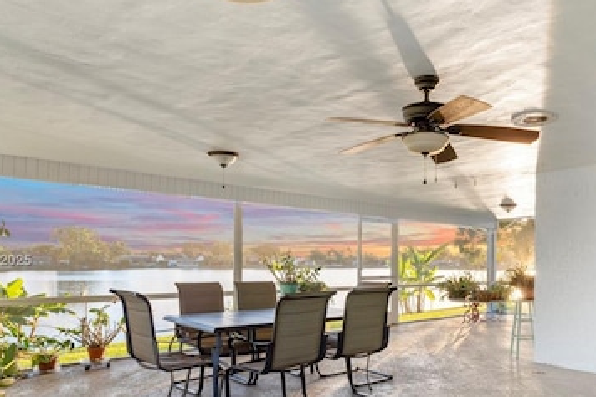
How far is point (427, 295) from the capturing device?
33.3 ft

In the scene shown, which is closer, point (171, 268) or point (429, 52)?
point (429, 52)

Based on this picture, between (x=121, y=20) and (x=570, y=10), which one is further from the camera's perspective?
(x=121, y=20)

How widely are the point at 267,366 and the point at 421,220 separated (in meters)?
6.69

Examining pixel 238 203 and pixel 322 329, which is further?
pixel 238 203

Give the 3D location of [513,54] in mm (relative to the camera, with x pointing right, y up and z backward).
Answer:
(1202, 785, -2590)

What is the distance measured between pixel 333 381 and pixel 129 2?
3818 mm

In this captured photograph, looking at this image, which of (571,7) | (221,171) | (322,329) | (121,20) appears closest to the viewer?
(571,7)

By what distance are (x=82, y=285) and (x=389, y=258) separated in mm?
5325

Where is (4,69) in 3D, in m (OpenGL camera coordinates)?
(-1.74, 0.74, -3.20)

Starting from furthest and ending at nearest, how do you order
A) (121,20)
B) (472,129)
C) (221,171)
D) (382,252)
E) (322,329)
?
(382,252) > (221,171) > (322,329) > (472,129) > (121,20)

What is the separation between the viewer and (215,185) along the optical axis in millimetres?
6826

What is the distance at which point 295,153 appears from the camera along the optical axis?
504 cm

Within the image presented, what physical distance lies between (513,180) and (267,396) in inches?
170

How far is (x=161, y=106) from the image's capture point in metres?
3.78

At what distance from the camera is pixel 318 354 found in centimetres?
365

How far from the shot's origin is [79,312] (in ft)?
19.4

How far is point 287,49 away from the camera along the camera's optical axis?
272 centimetres

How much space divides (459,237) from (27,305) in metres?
8.93

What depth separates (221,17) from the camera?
245cm

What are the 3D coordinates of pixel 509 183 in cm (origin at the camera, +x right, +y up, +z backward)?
(303, 20, -641)

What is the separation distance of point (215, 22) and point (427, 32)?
105 centimetres

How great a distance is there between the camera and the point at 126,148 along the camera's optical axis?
5062 millimetres
